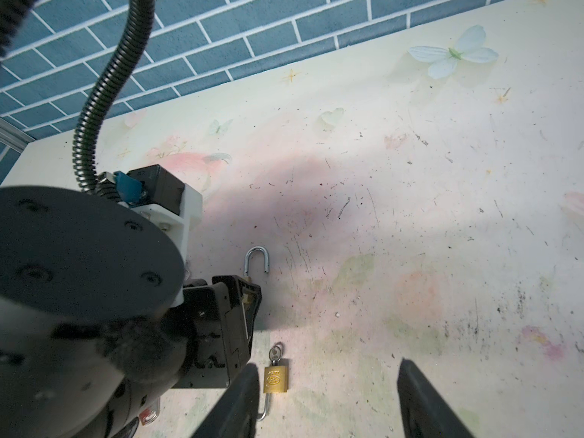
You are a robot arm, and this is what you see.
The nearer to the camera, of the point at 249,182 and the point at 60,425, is the point at 60,425.
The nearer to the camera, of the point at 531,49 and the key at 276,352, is the key at 276,352.
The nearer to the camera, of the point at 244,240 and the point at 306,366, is the point at 306,366.
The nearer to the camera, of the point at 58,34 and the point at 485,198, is the point at 485,198.
